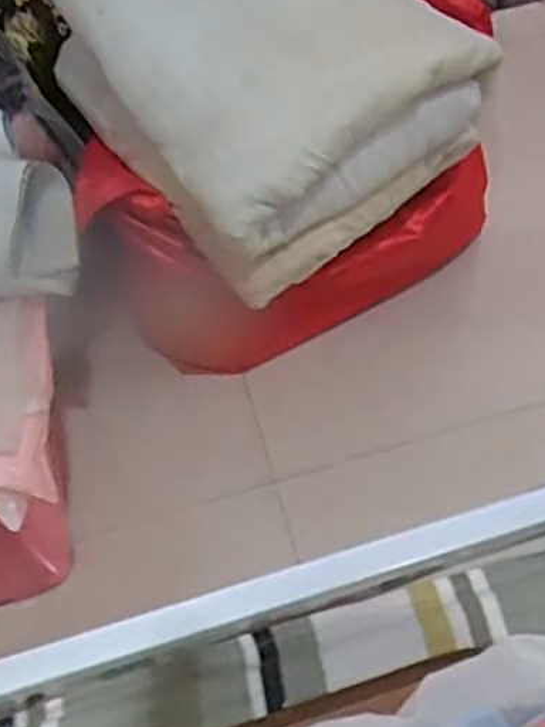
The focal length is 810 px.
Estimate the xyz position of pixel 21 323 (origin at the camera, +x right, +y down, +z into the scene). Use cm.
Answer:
(-25.9, -4.2, 84.9)

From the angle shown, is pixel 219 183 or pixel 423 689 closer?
pixel 423 689

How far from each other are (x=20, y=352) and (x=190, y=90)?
0.321m

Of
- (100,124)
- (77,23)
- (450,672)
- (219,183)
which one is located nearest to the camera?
(450,672)

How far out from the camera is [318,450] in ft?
4.136

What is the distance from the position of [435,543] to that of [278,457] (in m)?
0.674

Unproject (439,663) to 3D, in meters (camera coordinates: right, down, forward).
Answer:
(0.115, 0.206, 0.562)

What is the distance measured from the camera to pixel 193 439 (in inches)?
51.27

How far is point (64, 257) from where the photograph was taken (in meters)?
0.863

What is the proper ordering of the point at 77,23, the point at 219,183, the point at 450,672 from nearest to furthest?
1. the point at 450,672
2. the point at 219,183
3. the point at 77,23

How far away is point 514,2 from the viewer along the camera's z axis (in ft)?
6.513

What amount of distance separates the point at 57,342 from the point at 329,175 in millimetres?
576

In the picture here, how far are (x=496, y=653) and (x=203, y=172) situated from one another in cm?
54.6

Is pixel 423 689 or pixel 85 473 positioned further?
pixel 85 473

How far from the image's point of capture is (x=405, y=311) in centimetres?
129.4

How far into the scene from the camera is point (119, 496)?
119.0cm

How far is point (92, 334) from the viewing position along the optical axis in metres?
1.265

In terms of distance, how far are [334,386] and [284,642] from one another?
71.1cm

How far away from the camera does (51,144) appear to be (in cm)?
108.5

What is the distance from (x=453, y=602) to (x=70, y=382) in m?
0.830

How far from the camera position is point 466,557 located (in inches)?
23.08

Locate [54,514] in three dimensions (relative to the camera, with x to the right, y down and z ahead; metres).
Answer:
(-0.283, 0.196, 1.081)

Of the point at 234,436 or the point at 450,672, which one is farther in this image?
the point at 234,436
